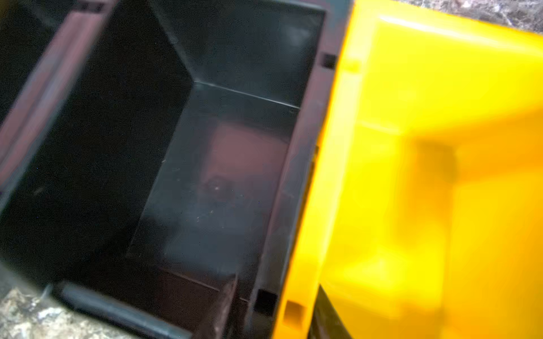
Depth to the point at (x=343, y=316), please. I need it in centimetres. It's about 13 cm away.
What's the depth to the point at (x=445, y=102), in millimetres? The camera is 117 mm from the point at (x=445, y=102).
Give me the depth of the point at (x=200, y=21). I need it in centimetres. It's roughly 12 cm from the lens.
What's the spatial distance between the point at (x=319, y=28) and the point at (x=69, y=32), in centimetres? Just about 12 cm.
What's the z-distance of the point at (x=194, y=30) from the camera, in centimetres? Around 13 cm.
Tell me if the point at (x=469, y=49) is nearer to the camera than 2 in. Nope.
